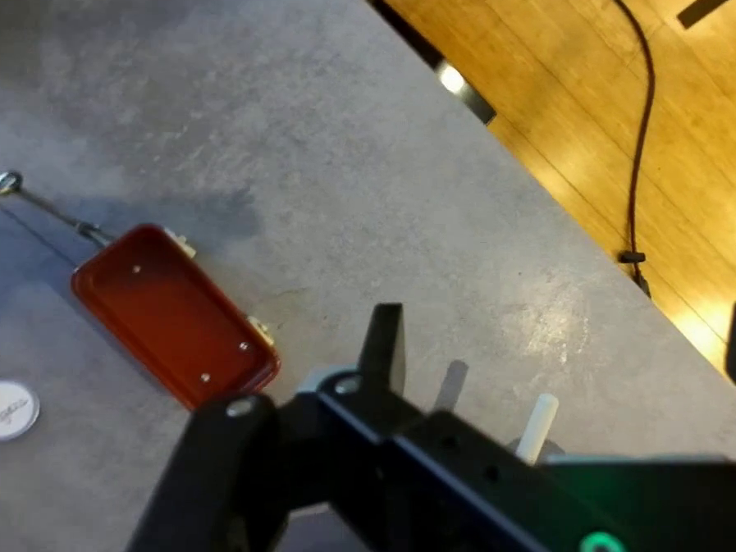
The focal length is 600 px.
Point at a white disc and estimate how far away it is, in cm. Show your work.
Location: (0, 415)
Endpoints: (0, 379), (0, 440)
Size in the image = 440 - 379 = 61 px
Real size ≈ 3.1 cm
Depth = focal length · real size / size in the image = 600 · 3.1 / 61 = 30.5 cm
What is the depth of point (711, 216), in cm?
127.9
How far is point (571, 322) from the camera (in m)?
0.400
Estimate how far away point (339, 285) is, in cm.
36.0
